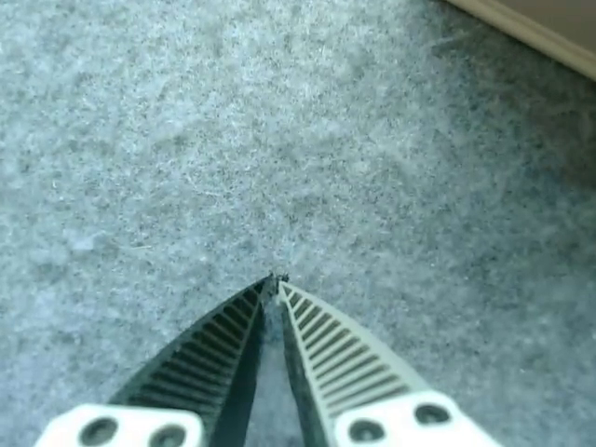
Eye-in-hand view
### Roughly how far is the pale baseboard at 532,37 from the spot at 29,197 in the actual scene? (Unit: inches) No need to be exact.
about 7 inches

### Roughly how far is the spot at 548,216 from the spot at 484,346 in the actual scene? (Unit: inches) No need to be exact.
about 2 inches

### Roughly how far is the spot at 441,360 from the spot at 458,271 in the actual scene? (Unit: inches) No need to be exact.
about 1 inch

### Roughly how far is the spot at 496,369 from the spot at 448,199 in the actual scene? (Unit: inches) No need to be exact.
about 2 inches

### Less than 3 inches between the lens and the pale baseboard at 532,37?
no

